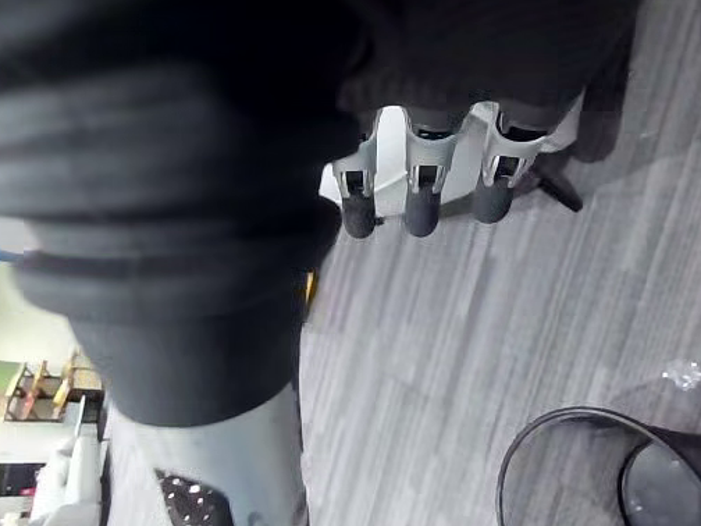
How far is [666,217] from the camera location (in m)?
0.583

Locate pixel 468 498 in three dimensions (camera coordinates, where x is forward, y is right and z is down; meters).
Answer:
(0.725, 0.216, 0.435)

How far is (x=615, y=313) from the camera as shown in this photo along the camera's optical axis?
1.981 feet

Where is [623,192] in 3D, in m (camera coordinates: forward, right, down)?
(0.643, 0.420, -0.107)

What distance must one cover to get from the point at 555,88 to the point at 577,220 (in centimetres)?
72.2

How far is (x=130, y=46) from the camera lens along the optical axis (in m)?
0.037

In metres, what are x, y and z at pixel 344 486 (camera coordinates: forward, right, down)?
(1.053, -0.017, 0.590)

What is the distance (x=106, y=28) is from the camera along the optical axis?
0.037 metres

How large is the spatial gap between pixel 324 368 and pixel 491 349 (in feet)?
2.107

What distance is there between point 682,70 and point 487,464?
0.688m

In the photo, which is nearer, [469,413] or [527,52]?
[527,52]

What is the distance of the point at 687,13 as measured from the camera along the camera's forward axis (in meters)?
0.628

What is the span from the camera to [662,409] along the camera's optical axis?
0.521 metres

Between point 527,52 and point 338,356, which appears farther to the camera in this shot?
point 338,356

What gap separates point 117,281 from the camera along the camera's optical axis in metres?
0.044

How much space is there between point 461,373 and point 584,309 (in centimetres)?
27.3

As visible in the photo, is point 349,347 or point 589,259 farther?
point 349,347

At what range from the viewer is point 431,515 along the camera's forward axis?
0.785 meters

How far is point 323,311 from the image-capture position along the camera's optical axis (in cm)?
138.4

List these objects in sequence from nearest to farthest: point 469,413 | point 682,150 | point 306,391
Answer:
1. point 682,150
2. point 469,413
3. point 306,391

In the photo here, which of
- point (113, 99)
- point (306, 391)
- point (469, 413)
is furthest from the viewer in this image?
point (306, 391)

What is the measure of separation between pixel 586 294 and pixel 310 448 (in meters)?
0.933
